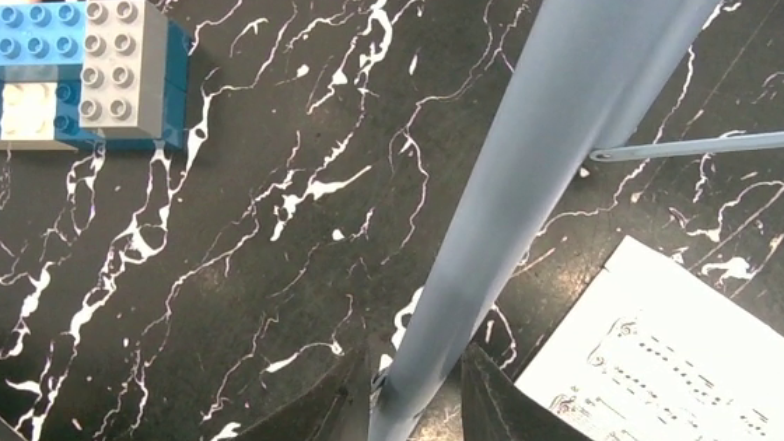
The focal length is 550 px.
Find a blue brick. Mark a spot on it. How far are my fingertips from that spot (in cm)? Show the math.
Where the fingertips would meet: at (416, 362), depth ≈ 14.9 cm
Blue brick: at (24, 42), depth ≈ 27.3 cm
Forward = object depth − fingertip depth = 27.3 − 14.9 = 12.4 cm
Right of the fingertips ≈ -19.9 cm
Down from the fingertips ≈ -14.4 cm
Distance = √(forward² + right² + down²) = √(12.4² + (-19.9)² + (-14.4)²) = 27.5 cm
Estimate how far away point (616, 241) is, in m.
0.262
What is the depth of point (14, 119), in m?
0.292
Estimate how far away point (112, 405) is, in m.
0.300
